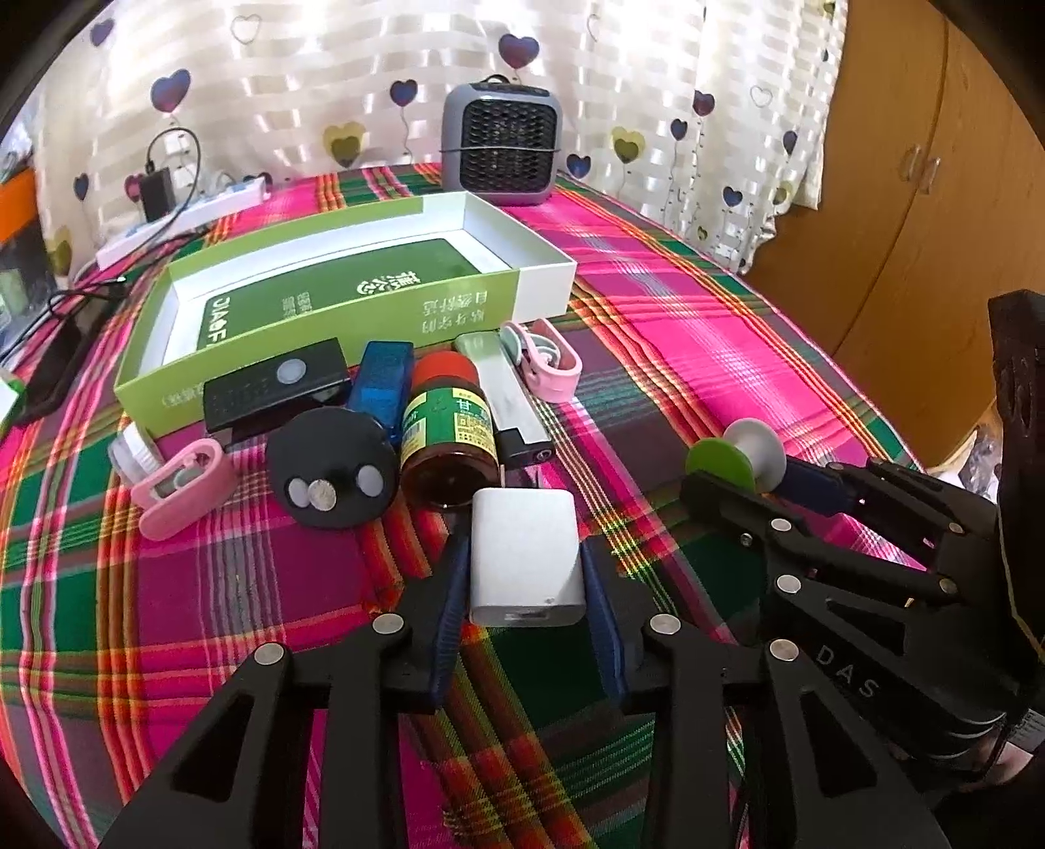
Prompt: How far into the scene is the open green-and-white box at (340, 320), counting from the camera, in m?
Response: About 0.152 meters.

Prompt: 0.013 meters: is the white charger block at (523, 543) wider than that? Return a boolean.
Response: true

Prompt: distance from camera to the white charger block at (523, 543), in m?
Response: Roughly 0.112 meters.

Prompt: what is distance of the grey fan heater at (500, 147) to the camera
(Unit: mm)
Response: It's about 298 millimeters away.

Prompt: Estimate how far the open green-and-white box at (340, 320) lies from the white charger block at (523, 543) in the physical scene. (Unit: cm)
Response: Straight line: 11.7 centimeters.

